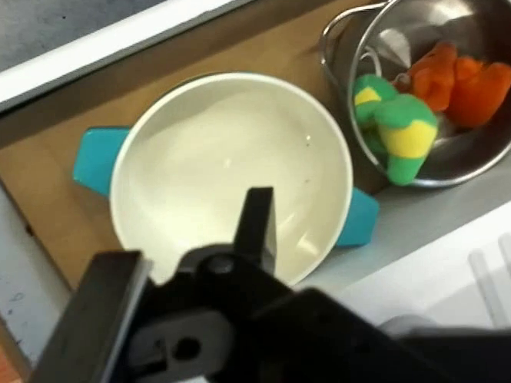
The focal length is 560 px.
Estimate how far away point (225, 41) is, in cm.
33.5
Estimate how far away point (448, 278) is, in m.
0.292
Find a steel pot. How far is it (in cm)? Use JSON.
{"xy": [454, 1], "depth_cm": 32.6}
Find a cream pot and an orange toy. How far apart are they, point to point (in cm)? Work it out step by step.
Cream pot: pixel (214, 166), depth: about 34.5 cm
Orange toy: pixel (479, 94), depth: about 34.0 cm
Offset across the image: about 16.7 cm
Depth offset = 34.5 - 34.0 = 0.5 cm
Total distance = sqrt(offset across the image^2 + depth offset^2) = sqrt(16.7^2 + 0.5^2) = 16.7 cm
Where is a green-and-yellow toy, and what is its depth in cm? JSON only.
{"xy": [409, 132], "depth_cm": 30.2}
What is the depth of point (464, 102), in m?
0.345
